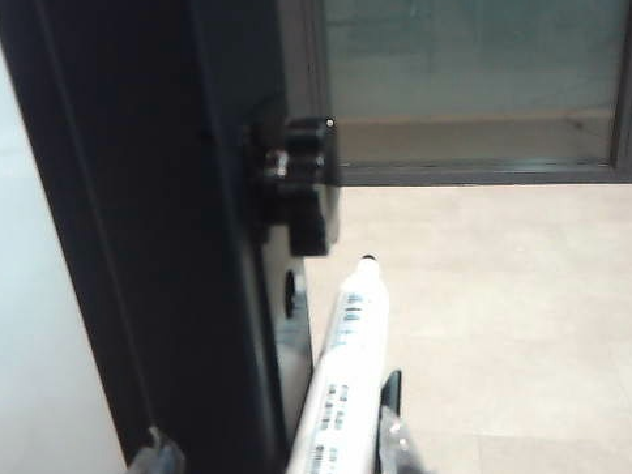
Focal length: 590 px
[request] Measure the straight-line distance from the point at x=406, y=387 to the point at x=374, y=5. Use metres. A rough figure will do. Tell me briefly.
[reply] 1.3m or so.
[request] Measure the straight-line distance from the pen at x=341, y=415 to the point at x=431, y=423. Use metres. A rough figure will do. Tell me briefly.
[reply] 1.2m or so.
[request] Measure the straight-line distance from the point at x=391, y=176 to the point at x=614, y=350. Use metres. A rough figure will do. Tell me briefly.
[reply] 1.1m or so.
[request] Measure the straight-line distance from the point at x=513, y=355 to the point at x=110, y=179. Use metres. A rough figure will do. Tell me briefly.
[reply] 1.4m or so.
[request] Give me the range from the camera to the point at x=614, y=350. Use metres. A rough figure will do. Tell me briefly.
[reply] Somewhere near 1.4m.
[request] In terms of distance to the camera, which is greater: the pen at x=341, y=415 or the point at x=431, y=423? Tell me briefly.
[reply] I think the point at x=431, y=423.
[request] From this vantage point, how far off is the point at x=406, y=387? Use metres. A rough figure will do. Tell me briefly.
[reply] Close to 1.3m.
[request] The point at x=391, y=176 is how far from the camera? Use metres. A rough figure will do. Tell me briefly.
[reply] Somewhere near 2.2m.
